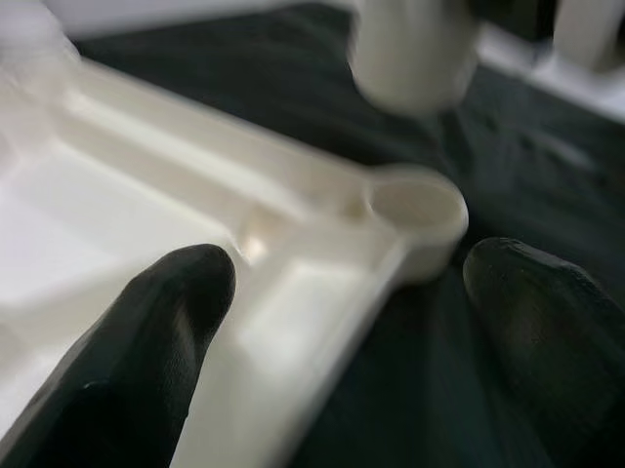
> In three-dimensional space, how far apart are point (607, 328) and point (239, 217)?
A: 0.17 m
B: 0.04 m
C: 0.35 m
D: 0.08 m
A: 0.17 m
> Find the distance between point (594, 42) and the camera.
A: 0.08 m
B: 0.12 m
C: 0.05 m
D: 0.18 m
A: 0.08 m
> If I drew a straight line from point (210, 319) to point (20, 129), how long would it be?
A: 0.22 m
B: 0.11 m
A: 0.22 m
> Determine whether point (607, 328) or point (210, 319) is closer to the camera.
A: point (607, 328)
B: point (210, 319)
A: point (607, 328)
> Now find how far point (543, 424) is from point (594, 42).
A: 0.02 m
B: 0.04 m
C: 0.01 m
D: 0.07 m
D: 0.07 m
> camera-to-point (529, 183) minus camera-to-point (239, 217)?
A: 0.05 m
B: 0.03 m
C: 0.07 m
C: 0.07 m
> What's the depth to point (20, 129)?
A: 0.23 m
B: 0.47 m
C: 0.97 m
A: 0.23 m
